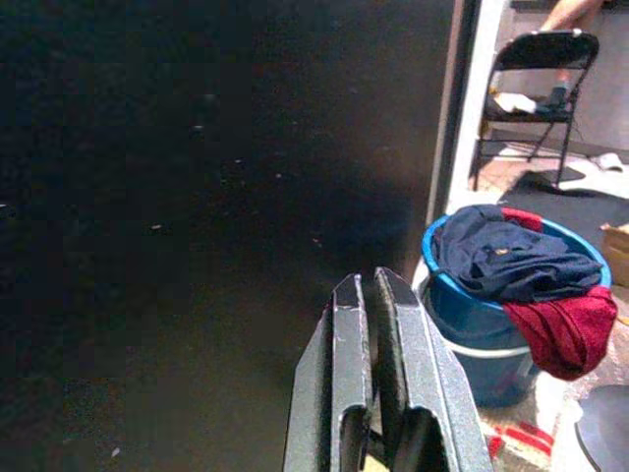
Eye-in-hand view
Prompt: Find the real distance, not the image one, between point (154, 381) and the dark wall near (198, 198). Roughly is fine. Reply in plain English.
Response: The distance of point (154, 381) from the dark wall near (198, 198) is about 17 cm.

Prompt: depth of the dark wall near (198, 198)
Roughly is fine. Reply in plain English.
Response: The dark wall near (198, 198) appears at a camera distance of 34 cm.

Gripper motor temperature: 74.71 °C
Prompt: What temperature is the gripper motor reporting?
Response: The gripper motor is reporting 74.71 °C.

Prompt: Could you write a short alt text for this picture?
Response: A gripper points toward a large dark panel, with a container of clothes and a folding chair off to the right.

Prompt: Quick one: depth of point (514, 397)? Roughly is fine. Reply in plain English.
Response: The picture puts point (514, 397) at a depth of 76 cm.

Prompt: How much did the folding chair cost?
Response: Can't tell from a photo.

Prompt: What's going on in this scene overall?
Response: A gripper reaches up from the bottom of the view in front of a big, dark, speckled surface that fills most of the frame. On the right, fabric is piled in a round tub, and behind it a folding chair stands near a pale wall. Part of a person's bare limb shows at the top right.

